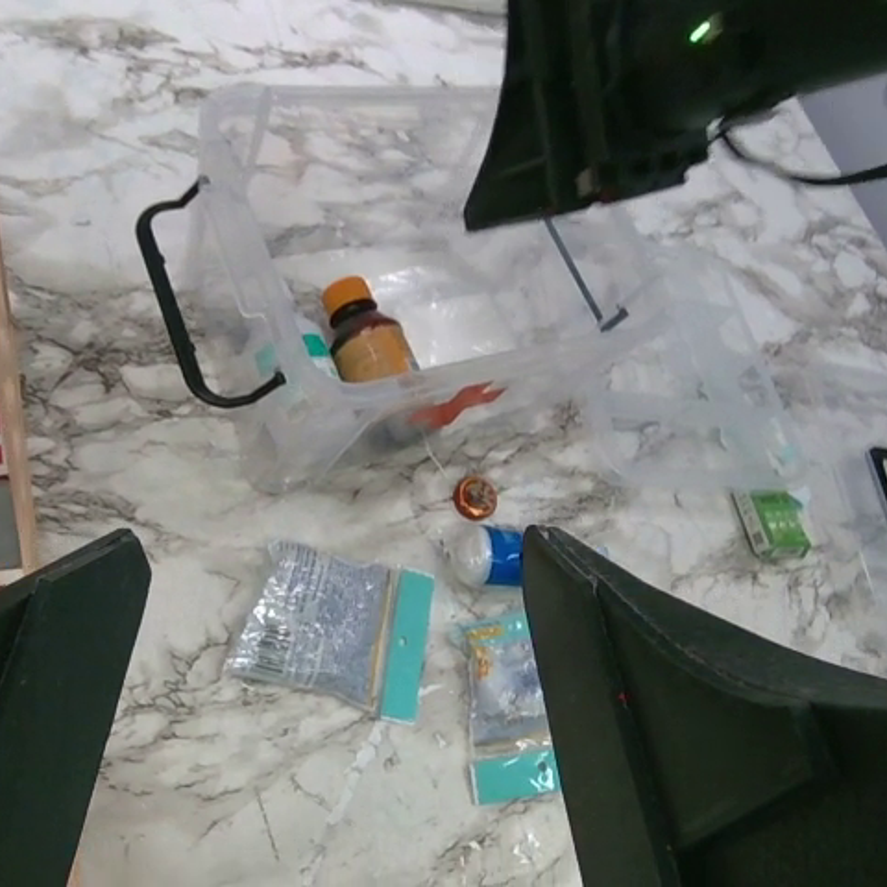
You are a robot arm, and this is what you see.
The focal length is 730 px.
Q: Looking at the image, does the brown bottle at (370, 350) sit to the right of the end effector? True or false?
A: True.
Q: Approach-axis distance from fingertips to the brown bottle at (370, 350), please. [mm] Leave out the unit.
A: 214
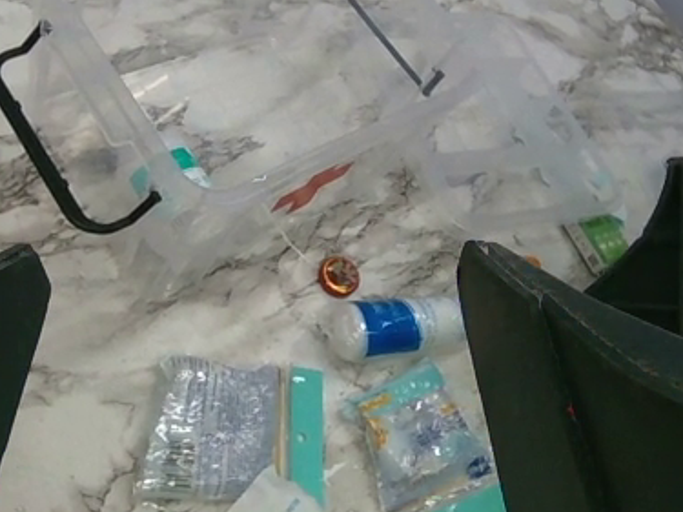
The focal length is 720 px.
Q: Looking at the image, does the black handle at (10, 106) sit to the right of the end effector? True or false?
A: False.
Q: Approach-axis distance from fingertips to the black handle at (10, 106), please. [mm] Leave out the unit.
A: 158
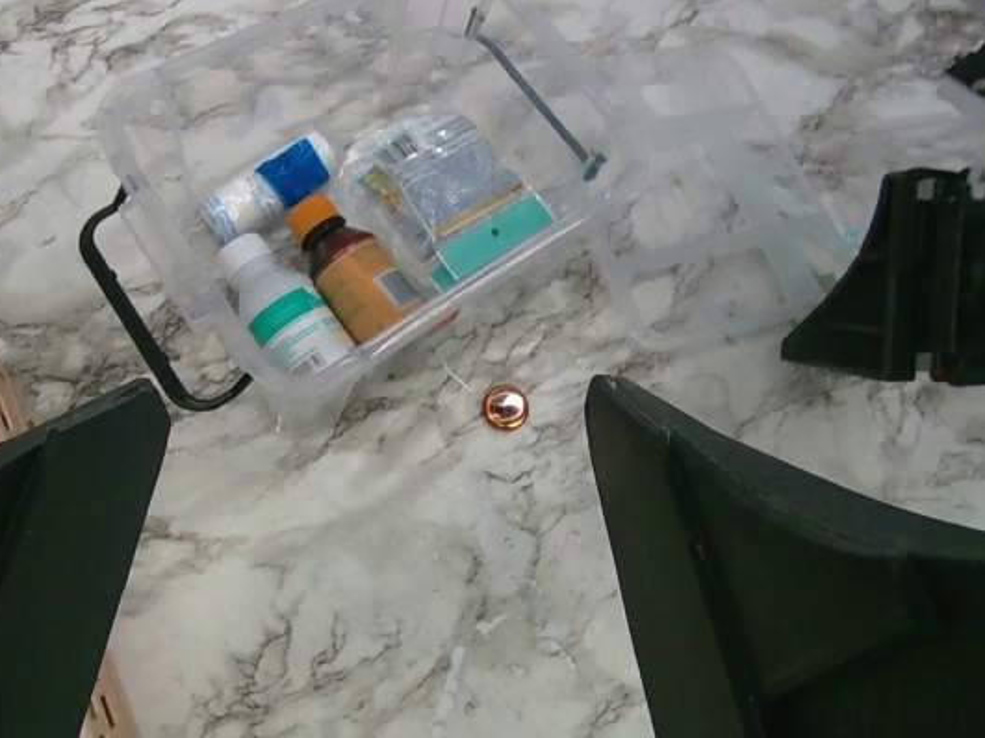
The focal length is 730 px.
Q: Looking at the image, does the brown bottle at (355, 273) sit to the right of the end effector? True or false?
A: False.
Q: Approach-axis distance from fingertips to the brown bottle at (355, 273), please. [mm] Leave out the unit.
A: 177
